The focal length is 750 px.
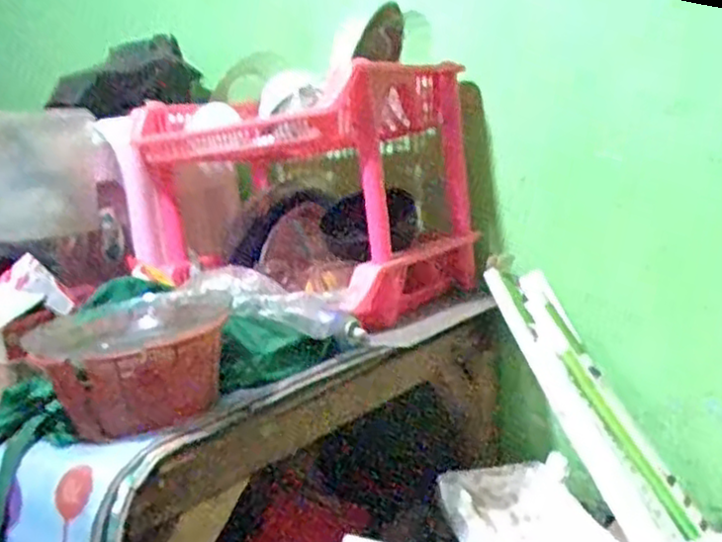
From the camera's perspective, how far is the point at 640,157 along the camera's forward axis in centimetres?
98.3

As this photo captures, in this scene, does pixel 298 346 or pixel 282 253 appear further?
pixel 282 253

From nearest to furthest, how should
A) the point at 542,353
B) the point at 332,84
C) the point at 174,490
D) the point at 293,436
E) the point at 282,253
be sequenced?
the point at 174,490 → the point at 293,436 → the point at 332,84 → the point at 542,353 → the point at 282,253

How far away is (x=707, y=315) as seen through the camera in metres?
1.014

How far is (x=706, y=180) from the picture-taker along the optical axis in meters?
0.959

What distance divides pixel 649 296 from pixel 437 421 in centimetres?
33.8

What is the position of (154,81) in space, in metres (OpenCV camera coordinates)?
(-0.362, -0.332, 1.314)

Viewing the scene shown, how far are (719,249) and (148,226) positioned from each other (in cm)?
84.9

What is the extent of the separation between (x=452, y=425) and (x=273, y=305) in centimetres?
35.0

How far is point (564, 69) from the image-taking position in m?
1.029

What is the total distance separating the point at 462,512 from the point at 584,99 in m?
0.594

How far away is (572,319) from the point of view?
106.5cm

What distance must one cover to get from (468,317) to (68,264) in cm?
59.3

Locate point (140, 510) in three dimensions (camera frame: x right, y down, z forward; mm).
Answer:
(-200, 218, 680)

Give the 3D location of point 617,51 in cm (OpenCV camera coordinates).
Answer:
(33.1, -28.3, 96.7)

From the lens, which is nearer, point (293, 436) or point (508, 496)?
point (293, 436)

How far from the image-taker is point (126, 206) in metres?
1.191

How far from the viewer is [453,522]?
1.031 m

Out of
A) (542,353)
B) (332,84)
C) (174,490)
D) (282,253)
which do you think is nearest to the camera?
(174,490)

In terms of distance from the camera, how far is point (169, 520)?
705 mm

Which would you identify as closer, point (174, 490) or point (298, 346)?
point (174, 490)

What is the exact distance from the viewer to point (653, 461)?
102.7 cm

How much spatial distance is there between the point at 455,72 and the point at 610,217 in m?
0.313
